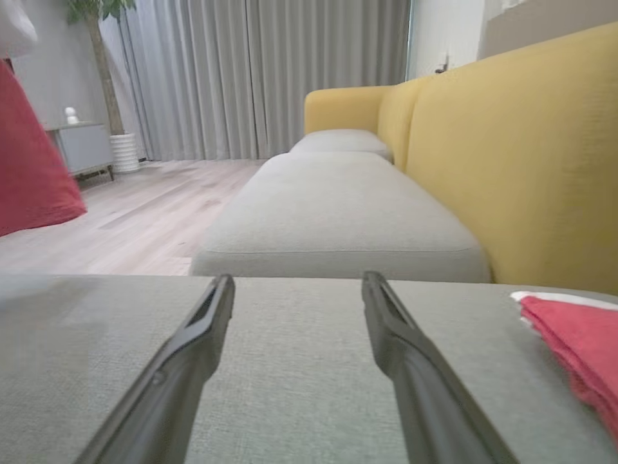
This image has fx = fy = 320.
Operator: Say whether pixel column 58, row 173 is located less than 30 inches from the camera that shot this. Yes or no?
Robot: Yes
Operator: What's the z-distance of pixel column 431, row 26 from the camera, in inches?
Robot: 94.0 inches
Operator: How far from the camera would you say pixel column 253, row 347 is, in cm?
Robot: 26.0 centimeters
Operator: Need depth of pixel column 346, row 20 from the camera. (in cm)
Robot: 321.8 centimeters
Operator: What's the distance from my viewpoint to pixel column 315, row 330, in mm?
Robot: 284 millimeters
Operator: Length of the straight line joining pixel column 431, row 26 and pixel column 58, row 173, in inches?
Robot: 106.9 inches
